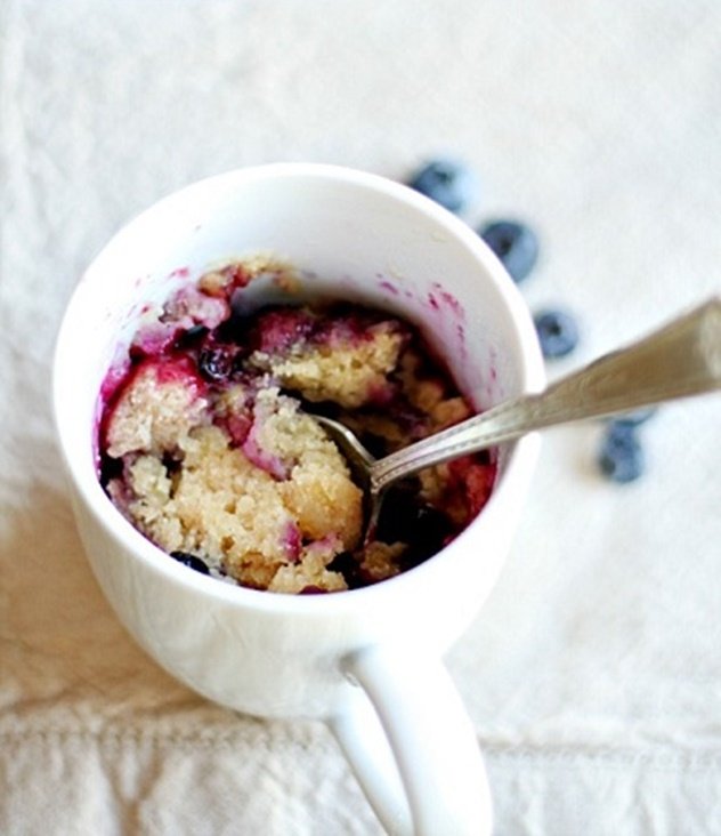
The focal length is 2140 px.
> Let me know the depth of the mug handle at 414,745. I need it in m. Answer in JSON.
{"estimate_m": 0.352}
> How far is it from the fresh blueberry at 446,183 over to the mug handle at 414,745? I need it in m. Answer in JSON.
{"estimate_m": 0.179}
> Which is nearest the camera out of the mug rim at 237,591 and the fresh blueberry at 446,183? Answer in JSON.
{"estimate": "mug rim"}
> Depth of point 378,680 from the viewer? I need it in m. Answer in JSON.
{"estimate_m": 0.360}
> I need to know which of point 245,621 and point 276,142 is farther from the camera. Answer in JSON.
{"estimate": "point 276,142"}
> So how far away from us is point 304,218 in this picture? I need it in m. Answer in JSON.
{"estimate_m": 0.409}
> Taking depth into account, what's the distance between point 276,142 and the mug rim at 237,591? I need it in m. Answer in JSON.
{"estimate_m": 0.168}
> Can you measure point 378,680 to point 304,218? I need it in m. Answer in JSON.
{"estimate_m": 0.097}
